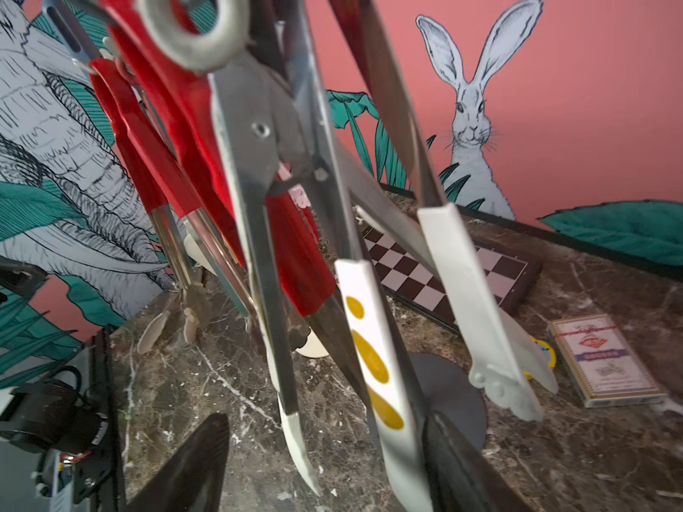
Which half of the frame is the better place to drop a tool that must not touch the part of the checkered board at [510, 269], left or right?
left
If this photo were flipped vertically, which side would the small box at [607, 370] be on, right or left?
right
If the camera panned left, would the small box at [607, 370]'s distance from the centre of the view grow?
yes
